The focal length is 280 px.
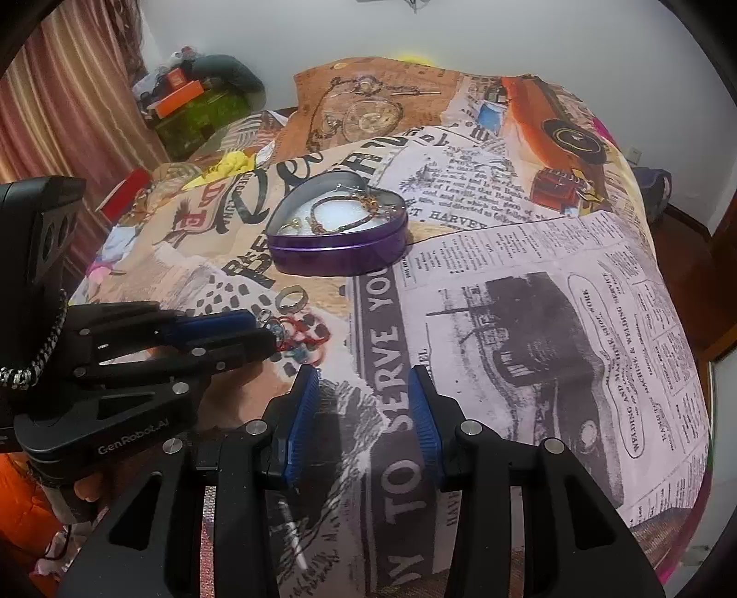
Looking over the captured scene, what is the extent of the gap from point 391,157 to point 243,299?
209mm

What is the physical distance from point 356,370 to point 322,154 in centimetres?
32.1

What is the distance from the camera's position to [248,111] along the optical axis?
4.604 feet

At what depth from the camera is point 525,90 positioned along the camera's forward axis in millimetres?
444

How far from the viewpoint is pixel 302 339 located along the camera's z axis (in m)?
0.16

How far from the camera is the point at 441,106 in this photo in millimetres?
412

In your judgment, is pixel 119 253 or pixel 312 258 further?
pixel 119 253

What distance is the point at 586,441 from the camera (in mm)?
96

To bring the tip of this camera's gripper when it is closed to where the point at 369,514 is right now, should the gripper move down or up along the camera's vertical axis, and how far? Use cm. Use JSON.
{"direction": "down", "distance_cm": 4.2}

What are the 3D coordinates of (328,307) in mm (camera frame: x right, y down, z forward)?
(-19, 2, 176)

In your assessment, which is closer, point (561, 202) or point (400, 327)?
point (400, 327)

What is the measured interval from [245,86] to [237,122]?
61.5cm

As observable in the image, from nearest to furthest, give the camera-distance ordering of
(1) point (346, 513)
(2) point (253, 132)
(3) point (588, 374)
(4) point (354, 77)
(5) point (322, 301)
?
(1) point (346, 513), (3) point (588, 374), (5) point (322, 301), (4) point (354, 77), (2) point (253, 132)

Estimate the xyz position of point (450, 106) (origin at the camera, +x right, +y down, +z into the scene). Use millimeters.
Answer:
(166, -361, 409)

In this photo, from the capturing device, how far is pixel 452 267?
7.25 inches

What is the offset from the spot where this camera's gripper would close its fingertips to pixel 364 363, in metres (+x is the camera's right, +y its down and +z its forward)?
(0.002, -0.005, 0.019)

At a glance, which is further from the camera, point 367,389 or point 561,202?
point 561,202

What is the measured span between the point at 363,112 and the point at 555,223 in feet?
1.52

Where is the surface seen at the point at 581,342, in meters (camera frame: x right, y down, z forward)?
(0.132, 0.023, 0.130)

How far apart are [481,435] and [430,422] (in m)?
0.02

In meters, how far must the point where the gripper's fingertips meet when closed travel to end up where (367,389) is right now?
0.01

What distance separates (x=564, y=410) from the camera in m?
0.11

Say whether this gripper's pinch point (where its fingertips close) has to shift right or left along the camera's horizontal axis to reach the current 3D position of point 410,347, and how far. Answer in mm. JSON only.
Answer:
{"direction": "right", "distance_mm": 27}

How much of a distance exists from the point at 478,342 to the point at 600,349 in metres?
0.08

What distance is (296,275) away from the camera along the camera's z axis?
0.657 feet

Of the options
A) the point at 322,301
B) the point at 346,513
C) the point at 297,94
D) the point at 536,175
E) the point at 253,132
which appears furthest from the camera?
the point at 253,132

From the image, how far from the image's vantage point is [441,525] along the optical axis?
3.07 inches
